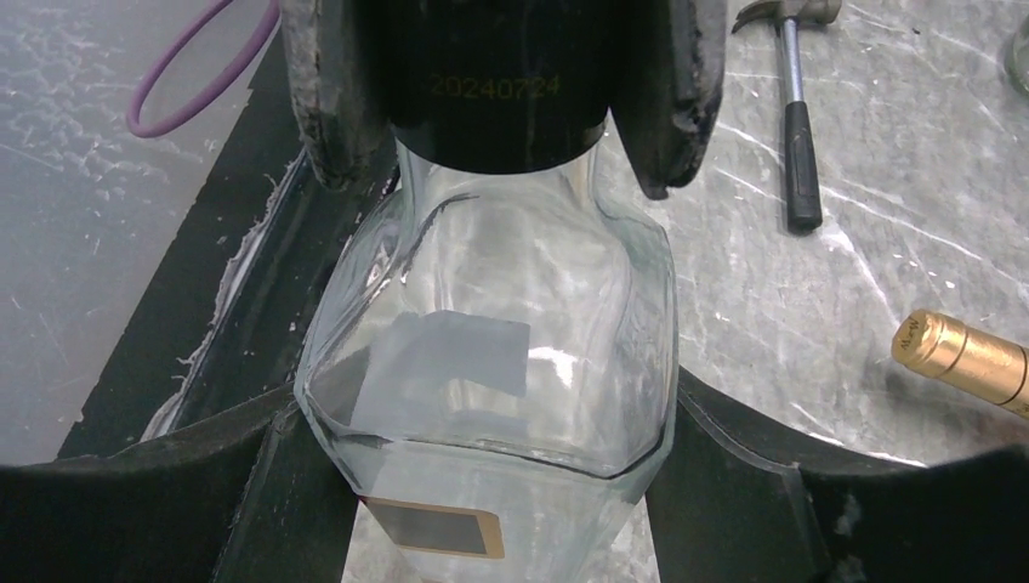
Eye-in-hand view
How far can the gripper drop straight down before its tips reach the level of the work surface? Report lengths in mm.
136 mm
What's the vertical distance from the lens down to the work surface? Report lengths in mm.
282 mm
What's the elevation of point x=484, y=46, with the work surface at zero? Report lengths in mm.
239 mm
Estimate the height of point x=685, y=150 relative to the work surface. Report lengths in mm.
234 mm
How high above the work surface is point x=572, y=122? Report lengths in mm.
228 mm
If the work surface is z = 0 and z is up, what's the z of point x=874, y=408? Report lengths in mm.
0 mm
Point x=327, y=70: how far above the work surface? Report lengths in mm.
242 mm
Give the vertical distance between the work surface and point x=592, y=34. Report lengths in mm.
237 mm
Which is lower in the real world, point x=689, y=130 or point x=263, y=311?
point x=263, y=311
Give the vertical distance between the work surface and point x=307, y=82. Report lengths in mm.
241 mm
